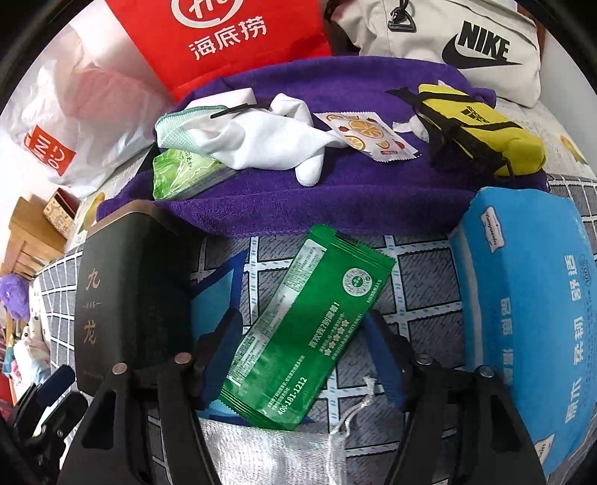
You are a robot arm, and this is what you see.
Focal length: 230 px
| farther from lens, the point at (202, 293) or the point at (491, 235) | the point at (202, 293) |
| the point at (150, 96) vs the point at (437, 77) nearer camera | the point at (437, 77) |
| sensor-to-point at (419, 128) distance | 139 millimetres |
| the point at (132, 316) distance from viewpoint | 89 millimetres |
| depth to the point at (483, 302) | 82 millimetres |
